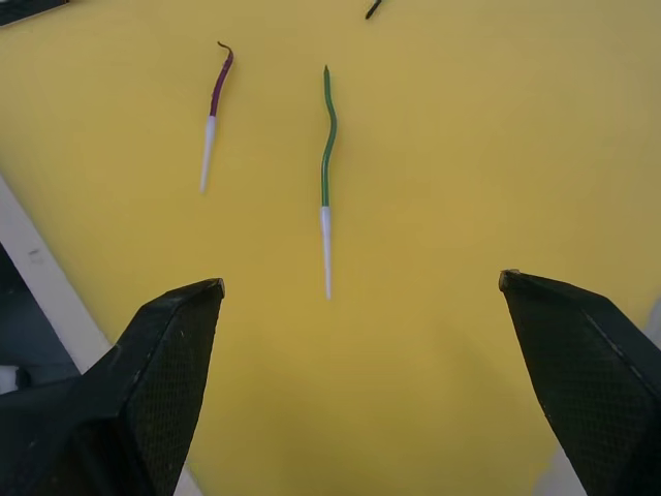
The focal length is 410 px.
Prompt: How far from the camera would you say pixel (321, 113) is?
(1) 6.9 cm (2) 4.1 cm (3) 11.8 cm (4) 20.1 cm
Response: 4

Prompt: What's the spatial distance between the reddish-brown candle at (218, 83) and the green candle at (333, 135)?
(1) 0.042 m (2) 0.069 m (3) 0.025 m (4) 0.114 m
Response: 2

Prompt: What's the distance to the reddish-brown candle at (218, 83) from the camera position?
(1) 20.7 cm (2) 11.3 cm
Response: 1

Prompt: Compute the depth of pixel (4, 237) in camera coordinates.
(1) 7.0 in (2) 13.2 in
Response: 1

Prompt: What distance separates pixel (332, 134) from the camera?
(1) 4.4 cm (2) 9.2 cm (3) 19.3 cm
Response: 3

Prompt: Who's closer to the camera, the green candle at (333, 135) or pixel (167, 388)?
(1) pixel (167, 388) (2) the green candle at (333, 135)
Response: 1

